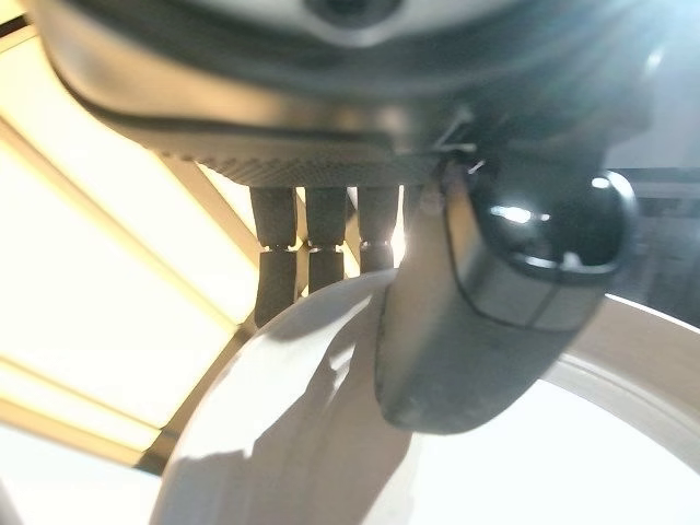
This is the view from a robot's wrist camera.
Could you estimate how far pixel (434, 232) is from the camera? No need to be exact. Say it as you would aloud.
six centimetres

What is the depth value of pixel (407, 448)? No need to be exact. Say it as you would aloud.
eleven centimetres

Is the camera more than 8 centimetres away from pixel (552, 373)? (yes/no)
yes

How far is pixel (388, 354) from pixel (212, 466)? No need to be exact. Say it as you would aloud.
five centimetres

